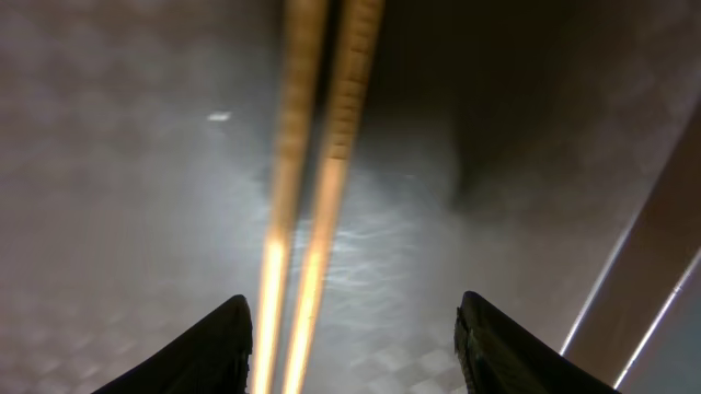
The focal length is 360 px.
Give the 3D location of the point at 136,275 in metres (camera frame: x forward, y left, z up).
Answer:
(0.136, 0.081, -0.031)

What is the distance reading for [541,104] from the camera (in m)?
0.103

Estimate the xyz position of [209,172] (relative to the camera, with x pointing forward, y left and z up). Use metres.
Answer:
(0.117, 0.045, 0.008)

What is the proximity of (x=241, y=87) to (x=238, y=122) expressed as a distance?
0.011 m

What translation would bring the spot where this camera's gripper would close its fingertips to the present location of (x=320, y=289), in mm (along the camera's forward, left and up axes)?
(40, 10, -1)

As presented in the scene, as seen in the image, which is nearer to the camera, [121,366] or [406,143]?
[406,143]

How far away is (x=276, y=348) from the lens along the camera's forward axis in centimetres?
14.8

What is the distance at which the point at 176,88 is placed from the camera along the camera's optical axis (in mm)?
106

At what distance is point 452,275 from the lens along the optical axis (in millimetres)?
129

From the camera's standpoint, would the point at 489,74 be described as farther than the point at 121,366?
No

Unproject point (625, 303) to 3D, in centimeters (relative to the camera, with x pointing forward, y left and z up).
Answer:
(12.7, -10.1, -3.9)

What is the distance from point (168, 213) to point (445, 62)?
10.4 cm

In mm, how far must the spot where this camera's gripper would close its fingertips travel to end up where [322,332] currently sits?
53

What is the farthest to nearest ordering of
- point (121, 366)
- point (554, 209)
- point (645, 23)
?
point (121, 366), point (554, 209), point (645, 23)

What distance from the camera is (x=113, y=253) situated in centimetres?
13.2

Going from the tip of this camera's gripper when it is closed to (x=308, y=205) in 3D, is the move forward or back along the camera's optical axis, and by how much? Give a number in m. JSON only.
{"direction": "forward", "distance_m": 0.025}

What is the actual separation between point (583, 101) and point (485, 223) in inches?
1.83

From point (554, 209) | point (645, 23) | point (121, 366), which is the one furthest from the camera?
point (121, 366)

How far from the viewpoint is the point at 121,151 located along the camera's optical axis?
0.379 ft

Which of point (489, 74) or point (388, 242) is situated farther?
point (388, 242)

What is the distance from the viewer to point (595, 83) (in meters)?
0.100

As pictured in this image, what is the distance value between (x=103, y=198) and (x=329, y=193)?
79 mm

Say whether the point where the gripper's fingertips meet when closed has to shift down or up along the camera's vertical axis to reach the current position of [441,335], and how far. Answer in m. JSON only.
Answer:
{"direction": "down", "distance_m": 0.021}

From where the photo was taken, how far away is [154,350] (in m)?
0.152

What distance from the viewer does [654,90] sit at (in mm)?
100

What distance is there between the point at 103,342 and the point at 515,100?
7.28 inches

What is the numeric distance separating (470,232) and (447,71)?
54 millimetres
